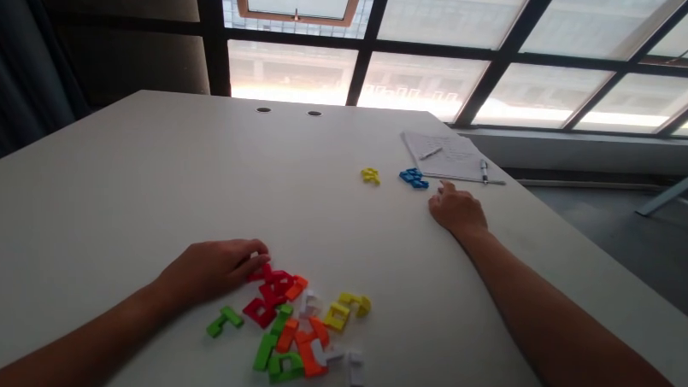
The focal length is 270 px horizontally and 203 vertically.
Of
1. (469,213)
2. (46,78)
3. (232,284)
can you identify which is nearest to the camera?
(232,284)

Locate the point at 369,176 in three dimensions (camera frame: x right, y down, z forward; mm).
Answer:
(57, -60, 655)

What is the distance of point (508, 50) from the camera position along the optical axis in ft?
4.92

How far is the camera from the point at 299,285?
0.40 metres

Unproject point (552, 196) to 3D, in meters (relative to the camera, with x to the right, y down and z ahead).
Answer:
(1.520, -0.008, 2.259)

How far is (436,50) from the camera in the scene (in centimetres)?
141.3

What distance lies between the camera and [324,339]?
358 millimetres

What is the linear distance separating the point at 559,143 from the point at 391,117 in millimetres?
1633

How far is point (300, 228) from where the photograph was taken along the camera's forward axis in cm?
49.7

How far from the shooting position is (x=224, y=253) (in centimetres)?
37.1

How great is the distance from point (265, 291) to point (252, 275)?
3.4cm

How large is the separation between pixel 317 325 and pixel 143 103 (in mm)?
926

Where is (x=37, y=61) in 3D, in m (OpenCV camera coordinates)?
(-1.497, -0.839, 0.975)

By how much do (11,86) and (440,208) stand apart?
79.50 inches

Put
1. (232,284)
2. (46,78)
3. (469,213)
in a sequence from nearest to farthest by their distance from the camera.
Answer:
(232,284) < (469,213) < (46,78)

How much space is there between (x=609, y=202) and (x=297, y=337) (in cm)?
266.2

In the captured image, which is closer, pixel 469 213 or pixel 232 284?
pixel 232 284

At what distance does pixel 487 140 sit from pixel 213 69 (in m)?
1.76

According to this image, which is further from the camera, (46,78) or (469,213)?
(46,78)

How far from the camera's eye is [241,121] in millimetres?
783

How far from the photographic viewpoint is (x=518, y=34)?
1434 mm

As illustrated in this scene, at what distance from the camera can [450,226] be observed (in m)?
0.56
